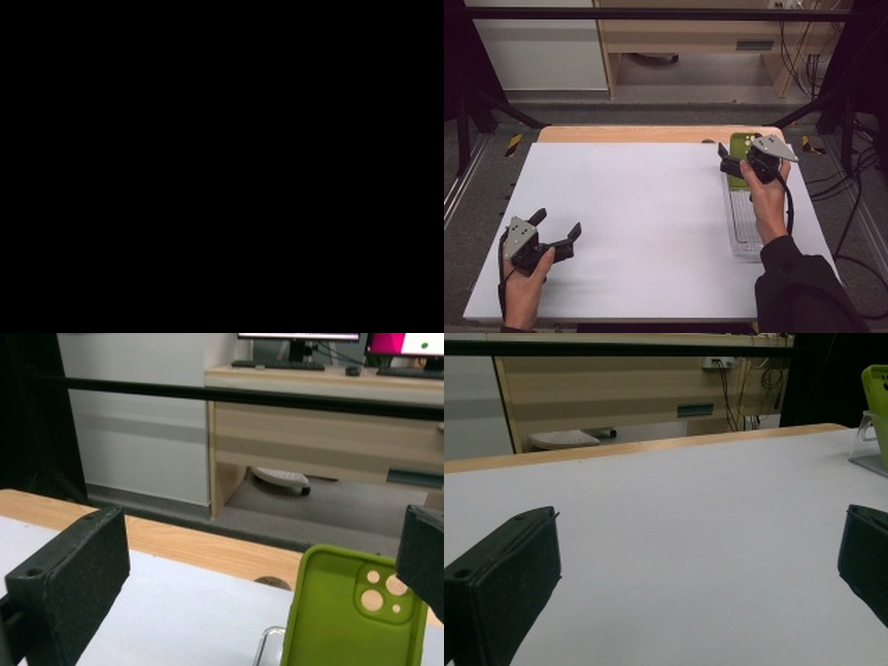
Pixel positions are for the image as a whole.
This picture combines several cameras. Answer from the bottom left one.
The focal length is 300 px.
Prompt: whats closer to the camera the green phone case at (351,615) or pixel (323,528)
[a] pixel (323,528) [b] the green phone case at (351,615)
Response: b

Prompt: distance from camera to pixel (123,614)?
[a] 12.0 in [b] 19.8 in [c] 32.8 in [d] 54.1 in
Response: a

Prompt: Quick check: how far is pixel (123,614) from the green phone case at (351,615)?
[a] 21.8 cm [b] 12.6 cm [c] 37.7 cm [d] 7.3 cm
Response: a

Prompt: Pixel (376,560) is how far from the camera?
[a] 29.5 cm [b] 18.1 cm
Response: b

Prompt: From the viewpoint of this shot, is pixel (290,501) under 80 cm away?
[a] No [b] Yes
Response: a

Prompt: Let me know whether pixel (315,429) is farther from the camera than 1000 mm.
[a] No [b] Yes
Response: b

